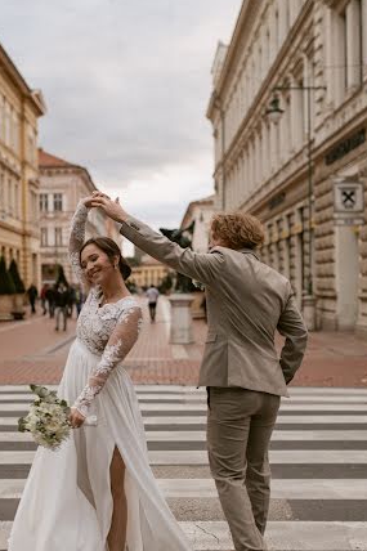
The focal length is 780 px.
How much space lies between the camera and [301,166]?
1133 inches

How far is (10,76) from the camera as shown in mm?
53068

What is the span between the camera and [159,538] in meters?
3.68

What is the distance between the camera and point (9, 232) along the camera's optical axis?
53409 millimetres

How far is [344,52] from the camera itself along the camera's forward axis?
24.2 meters

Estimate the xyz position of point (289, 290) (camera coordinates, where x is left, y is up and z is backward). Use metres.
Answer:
(-0.51, -0.07, -3.73)

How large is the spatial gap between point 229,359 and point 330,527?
1795 millimetres

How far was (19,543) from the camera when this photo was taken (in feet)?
11.9

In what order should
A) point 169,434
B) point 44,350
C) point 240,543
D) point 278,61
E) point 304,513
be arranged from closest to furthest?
point 240,543 < point 304,513 < point 169,434 < point 44,350 < point 278,61

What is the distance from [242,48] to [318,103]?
23.2m

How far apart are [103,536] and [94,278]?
1239mm

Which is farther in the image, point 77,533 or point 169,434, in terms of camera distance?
point 169,434

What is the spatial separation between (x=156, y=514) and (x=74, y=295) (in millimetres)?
32576

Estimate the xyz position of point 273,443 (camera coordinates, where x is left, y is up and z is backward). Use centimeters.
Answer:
(-85, -159, -726)

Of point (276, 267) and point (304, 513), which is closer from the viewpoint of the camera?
point (304, 513)

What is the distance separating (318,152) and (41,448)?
23120 millimetres

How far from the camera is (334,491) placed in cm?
559

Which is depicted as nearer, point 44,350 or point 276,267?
point 44,350

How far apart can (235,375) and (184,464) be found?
3051 millimetres

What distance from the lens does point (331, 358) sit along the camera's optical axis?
15709 mm

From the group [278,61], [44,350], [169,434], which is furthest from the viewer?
[278,61]

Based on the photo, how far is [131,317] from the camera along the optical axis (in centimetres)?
367

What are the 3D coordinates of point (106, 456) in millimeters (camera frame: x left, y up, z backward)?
(371, -868, -3675)
